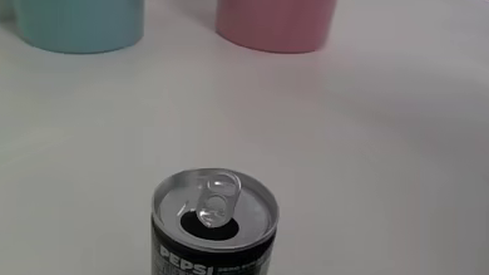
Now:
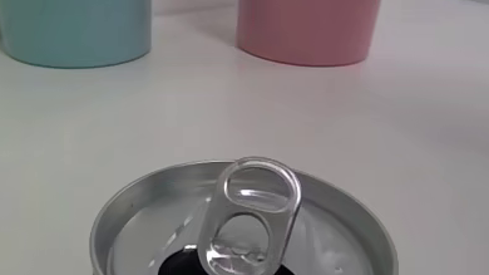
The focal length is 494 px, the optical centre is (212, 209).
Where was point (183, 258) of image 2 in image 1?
[190, 214]
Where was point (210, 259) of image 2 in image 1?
[201, 215]
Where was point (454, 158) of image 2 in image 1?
[377, 138]
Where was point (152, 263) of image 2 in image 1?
[177, 215]
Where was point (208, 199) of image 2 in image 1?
[200, 186]
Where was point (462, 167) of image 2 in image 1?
[381, 146]
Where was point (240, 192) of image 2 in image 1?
[214, 183]
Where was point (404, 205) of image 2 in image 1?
[333, 175]
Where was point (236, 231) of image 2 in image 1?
[212, 203]
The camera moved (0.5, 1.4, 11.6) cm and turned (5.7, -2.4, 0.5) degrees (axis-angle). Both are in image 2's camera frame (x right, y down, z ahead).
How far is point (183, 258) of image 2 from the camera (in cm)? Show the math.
Match in image 1: (190, 214)
Lens distortion: small
Corrected for the turn = (190, 214) rotated by (-5.7, 2.4, -0.5) degrees = (211, 263)
Parallax in x = 211 - 183 = 28 px
Pixels from centre = 211 - 212 = -1 px
Depth = (focal length × move right - pixels from centre × move ahead) / parallax = (494 × 0.5 - (-1) × 11.6) / 28 = (247 - (-11.6)) / 28 = 258.6 / 28 = 9.2 cm
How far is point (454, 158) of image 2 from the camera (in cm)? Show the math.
Match in image 1: (377, 138)
Lens distortion: small
Corrected for the turn = (377, 138) rotated by (-5.7, 2.4, -0.5) degrees = (398, 185)
Parallax in x = 398 - 454 = -56 px
Pixels from centre = 398 - 212 = 186 px
Depth = (focal length × move right - pixels from centre × move ahead) / parallax = (494 × 0.5 - 186 × 11.6) / (-56) = (247 - 2157.6) / (-56) = -1910.6 / (-56) = 34.1 cm
